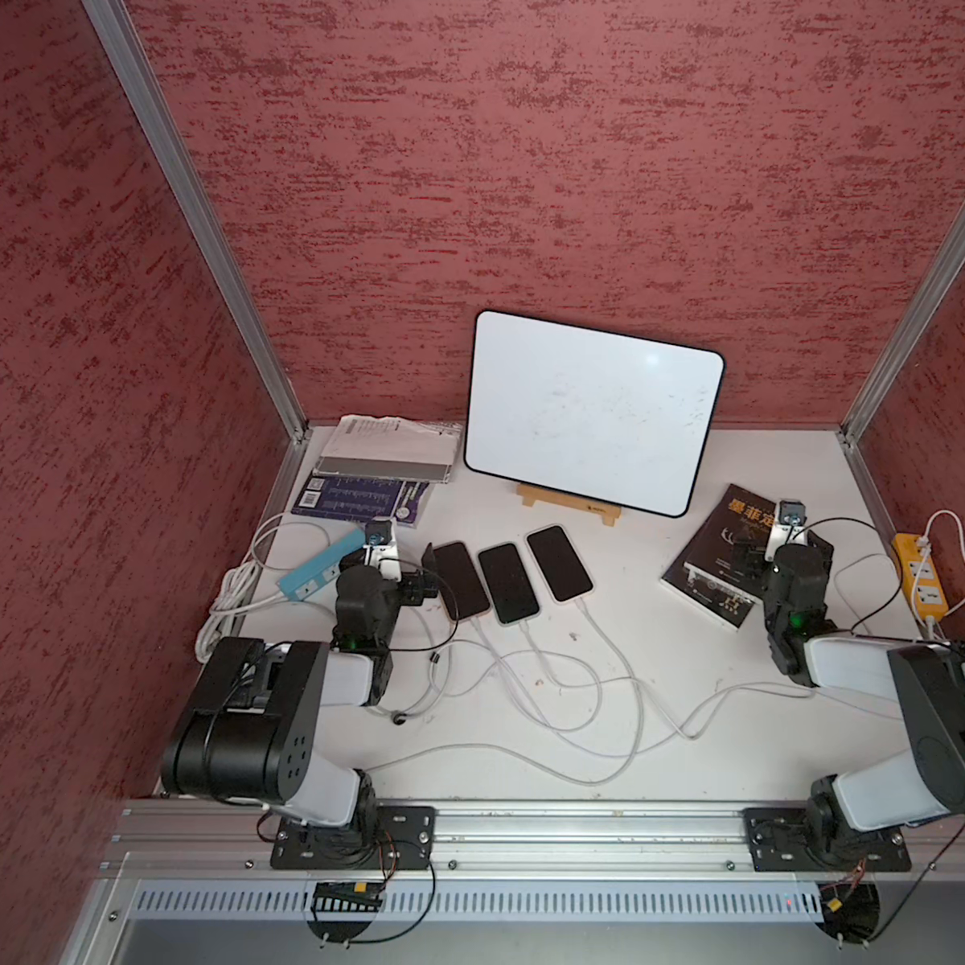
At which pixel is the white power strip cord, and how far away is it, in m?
(924, 543), 1.016 m
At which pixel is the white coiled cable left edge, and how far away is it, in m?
(229, 601), 0.980 m
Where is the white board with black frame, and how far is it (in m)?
(615, 420), 0.983 m
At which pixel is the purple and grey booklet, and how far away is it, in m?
(374, 468), 1.113 m
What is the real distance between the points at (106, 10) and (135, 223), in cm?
23.7
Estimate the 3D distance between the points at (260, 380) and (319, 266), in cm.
28.4
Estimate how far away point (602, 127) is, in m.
0.82
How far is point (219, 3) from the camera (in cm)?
71.8
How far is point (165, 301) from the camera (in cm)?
84.6
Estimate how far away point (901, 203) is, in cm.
91.2
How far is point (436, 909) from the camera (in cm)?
70.8
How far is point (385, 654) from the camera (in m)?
0.73
